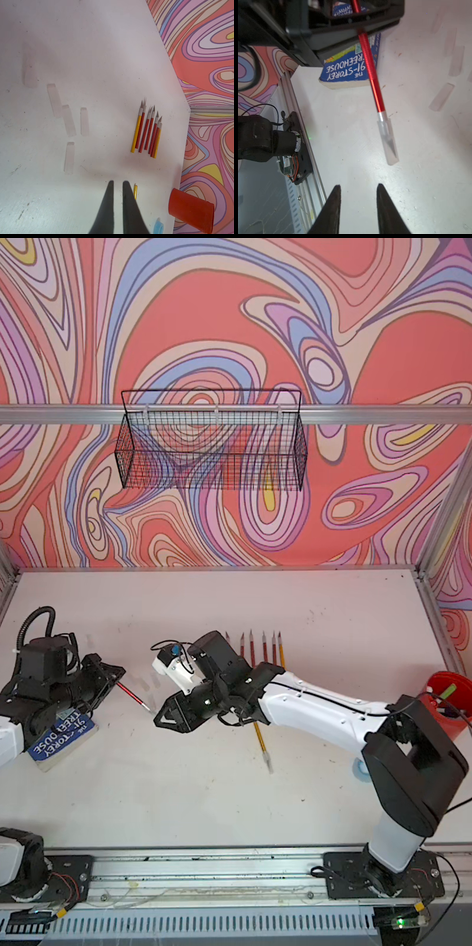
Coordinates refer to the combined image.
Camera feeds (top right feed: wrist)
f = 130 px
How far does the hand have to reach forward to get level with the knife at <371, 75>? 5.5 centimeters
